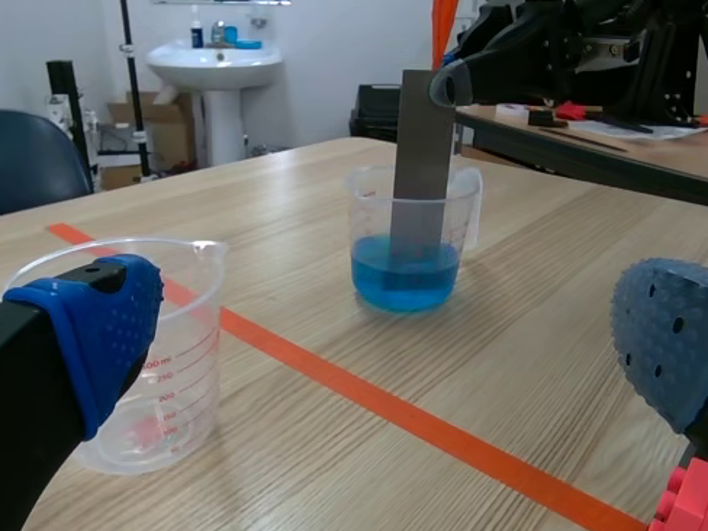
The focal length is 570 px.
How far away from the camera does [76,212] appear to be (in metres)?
0.573

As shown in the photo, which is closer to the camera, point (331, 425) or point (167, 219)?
point (331, 425)

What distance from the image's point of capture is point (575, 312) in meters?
0.418

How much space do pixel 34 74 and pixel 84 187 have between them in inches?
69.91

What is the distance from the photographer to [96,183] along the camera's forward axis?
6.915 feet

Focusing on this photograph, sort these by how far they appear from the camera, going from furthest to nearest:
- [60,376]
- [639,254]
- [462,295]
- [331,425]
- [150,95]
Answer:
[150,95] > [639,254] > [462,295] > [331,425] > [60,376]

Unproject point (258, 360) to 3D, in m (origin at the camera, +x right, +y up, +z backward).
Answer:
(-0.058, -0.058, -0.343)

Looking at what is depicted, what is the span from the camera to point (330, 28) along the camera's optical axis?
2.560 metres

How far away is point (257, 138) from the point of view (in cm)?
277.6

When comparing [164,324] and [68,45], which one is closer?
[164,324]

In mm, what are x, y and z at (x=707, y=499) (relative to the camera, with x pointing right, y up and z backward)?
(129, -85, -207)

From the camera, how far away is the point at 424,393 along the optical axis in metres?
0.320

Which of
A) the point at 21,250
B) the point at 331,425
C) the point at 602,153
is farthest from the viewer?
the point at 602,153

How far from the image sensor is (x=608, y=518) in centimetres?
24.3

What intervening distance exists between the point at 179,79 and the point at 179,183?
189.7cm

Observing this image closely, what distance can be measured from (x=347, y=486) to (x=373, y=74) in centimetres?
254.5

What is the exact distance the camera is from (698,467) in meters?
0.222

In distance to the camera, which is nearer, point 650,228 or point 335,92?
point 650,228

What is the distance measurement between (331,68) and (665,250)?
229.2cm

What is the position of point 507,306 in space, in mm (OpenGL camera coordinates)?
(112, -31, -423)

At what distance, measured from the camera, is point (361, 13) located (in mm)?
2519

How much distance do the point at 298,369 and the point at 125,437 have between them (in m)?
0.121

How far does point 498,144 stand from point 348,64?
171.4 centimetres
